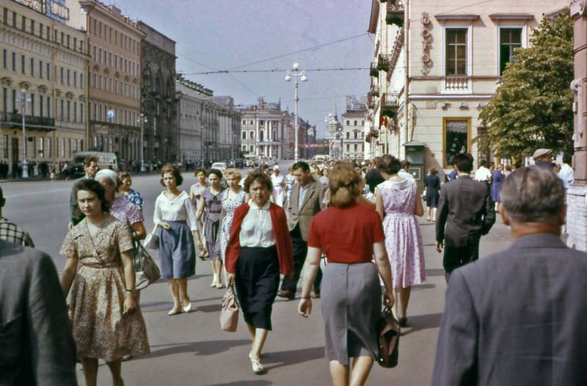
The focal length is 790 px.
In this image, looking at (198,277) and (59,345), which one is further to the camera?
(198,277)

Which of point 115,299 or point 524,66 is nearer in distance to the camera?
point 115,299

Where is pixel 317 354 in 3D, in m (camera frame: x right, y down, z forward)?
(0.22, 1.48, 7.24)

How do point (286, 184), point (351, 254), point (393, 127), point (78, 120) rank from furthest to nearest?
point (78, 120) > point (393, 127) > point (286, 184) > point (351, 254)

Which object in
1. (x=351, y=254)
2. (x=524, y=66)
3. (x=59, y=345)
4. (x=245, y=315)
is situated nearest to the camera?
(x=59, y=345)

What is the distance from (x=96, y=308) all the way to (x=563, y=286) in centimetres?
372

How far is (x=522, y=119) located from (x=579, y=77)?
13269 mm

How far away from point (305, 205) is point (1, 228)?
6635 mm

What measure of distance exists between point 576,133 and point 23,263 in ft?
44.2

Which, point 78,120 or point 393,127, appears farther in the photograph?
point 78,120

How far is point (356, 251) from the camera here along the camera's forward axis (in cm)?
546

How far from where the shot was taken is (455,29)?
112ft

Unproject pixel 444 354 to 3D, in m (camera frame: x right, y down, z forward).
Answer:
(0.51, 0.55, 2.68)

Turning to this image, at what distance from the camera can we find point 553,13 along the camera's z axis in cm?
3294

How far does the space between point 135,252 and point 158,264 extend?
22.8ft

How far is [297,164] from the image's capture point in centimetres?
1070

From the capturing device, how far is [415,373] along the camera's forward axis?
649 cm

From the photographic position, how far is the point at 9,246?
105 inches

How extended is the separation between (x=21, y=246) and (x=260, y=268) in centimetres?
439

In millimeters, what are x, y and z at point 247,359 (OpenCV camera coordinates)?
(-411, 1489, 7062)

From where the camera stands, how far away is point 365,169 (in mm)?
34406

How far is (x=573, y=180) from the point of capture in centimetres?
1547

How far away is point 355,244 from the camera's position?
5.46m
